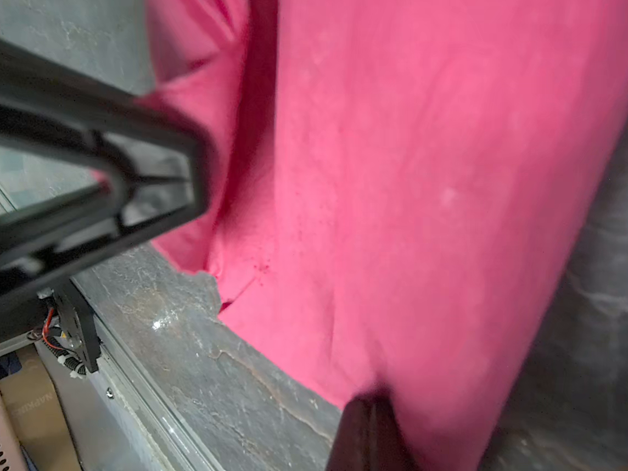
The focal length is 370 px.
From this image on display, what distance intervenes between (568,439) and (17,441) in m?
0.803

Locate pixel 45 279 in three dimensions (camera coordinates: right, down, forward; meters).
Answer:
(-0.047, 0.007, 0.074)

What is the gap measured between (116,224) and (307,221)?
1.39 inches

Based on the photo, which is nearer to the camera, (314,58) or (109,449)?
(314,58)

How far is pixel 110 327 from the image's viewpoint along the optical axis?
0.986 ft

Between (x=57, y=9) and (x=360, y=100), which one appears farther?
(x=57, y=9)

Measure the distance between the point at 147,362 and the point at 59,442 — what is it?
59.4 cm

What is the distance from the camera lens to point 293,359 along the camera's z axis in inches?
4.34

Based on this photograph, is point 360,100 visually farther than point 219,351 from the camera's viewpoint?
No

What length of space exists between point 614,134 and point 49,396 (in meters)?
0.807

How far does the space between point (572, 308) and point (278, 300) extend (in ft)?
0.236

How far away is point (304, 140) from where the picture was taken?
71 mm

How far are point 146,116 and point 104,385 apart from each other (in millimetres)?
364

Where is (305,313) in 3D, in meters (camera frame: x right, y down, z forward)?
(-0.001, 0.019, 0.100)

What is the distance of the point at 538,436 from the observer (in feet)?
0.221

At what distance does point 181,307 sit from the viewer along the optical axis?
0.602 feet

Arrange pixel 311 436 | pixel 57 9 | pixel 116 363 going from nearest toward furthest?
pixel 311 436 < pixel 57 9 < pixel 116 363

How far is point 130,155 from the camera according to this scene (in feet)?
0.223

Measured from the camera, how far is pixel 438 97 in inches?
1.95

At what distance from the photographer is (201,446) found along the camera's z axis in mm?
225

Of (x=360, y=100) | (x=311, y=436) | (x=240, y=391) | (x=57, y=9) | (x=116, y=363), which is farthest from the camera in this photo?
(x=116, y=363)

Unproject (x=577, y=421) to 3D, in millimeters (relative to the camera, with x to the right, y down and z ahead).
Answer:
(47, 31, 61)

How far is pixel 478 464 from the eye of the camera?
81 mm
